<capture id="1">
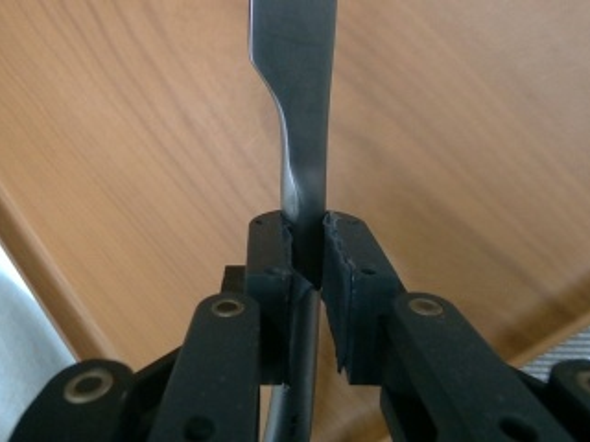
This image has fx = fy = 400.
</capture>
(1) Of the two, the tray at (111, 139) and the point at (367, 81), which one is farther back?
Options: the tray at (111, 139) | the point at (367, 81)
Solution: the tray at (111, 139)
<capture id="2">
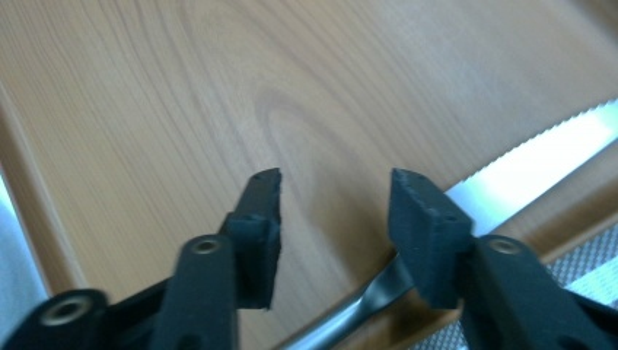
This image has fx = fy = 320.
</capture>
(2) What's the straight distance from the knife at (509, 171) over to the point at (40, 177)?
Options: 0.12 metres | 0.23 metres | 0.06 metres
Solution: 0.23 metres
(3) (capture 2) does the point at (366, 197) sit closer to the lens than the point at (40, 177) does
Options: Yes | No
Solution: Yes
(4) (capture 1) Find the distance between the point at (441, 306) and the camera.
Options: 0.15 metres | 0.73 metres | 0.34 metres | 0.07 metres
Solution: 0.07 metres
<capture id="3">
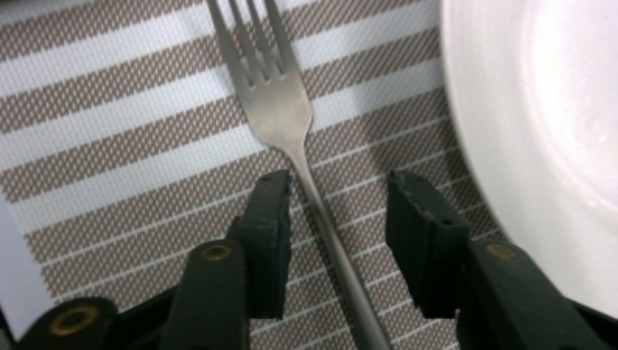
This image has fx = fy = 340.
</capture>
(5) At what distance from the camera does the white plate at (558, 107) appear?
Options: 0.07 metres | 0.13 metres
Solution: 0.13 metres
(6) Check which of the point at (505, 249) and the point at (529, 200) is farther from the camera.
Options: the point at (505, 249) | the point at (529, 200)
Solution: the point at (529, 200)
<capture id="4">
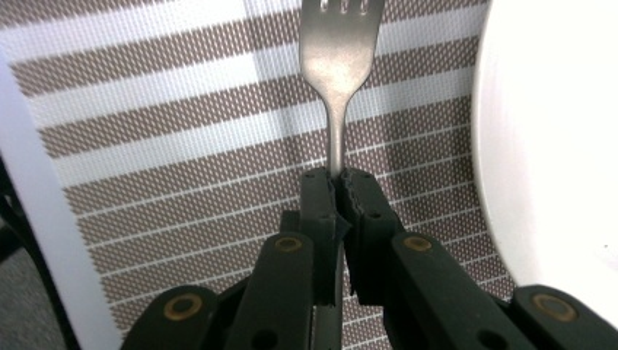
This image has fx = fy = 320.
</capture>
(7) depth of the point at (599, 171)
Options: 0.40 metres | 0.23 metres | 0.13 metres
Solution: 0.13 metres
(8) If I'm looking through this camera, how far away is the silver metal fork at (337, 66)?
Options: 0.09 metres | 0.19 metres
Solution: 0.09 metres
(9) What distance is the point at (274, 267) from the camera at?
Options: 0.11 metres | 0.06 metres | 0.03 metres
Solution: 0.06 metres
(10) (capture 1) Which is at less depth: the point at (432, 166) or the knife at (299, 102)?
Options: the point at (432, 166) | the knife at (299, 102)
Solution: the knife at (299, 102)
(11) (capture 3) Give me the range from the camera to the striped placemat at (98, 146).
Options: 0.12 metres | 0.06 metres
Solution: 0.12 metres
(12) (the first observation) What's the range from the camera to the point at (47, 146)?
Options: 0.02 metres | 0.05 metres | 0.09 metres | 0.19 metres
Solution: 0.19 metres
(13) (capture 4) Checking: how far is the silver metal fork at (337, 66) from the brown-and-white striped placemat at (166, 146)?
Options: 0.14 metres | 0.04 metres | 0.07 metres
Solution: 0.07 metres
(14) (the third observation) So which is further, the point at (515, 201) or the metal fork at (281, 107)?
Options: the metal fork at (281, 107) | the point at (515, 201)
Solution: the metal fork at (281, 107)
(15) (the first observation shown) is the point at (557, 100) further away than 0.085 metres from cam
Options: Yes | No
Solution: Yes
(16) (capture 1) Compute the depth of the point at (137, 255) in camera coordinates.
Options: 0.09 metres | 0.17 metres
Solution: 0.17 metres
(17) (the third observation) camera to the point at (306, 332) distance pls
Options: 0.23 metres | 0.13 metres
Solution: 0.13 metres
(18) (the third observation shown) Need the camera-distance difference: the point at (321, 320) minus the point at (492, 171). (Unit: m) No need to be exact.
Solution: 0.03 metres
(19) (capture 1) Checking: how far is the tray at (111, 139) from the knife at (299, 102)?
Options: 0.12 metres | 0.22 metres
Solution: 0.12 metres
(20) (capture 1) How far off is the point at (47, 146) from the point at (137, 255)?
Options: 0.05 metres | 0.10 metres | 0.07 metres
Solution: 0.07 metres
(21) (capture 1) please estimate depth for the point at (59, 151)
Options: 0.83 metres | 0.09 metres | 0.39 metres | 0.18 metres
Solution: 0.18 metres
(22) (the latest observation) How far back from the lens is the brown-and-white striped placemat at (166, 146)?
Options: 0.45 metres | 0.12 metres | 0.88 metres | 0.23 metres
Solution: 0.12 metres
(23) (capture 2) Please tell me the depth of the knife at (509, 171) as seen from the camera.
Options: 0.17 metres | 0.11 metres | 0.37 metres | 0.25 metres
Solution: 0.11 metres
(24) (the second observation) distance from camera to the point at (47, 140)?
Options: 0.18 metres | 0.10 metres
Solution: 0.18 metres
